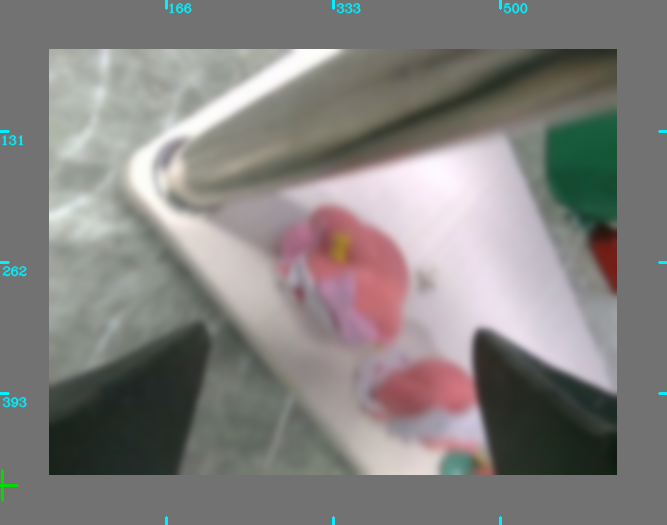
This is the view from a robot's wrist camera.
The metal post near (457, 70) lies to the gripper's right.
